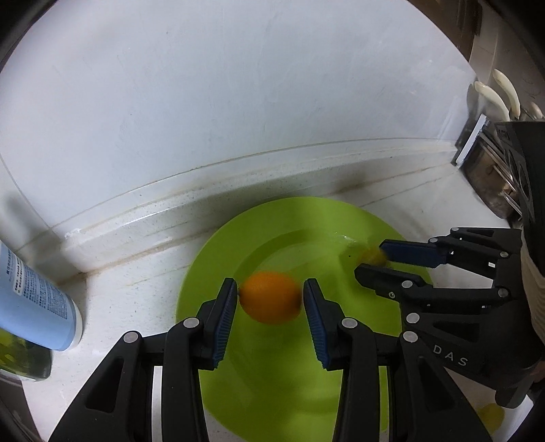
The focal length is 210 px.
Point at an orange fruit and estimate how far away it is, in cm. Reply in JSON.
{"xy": [271, 296], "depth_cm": 10.3}
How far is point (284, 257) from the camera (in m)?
0.178
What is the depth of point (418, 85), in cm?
15.9
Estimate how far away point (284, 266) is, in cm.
17.3
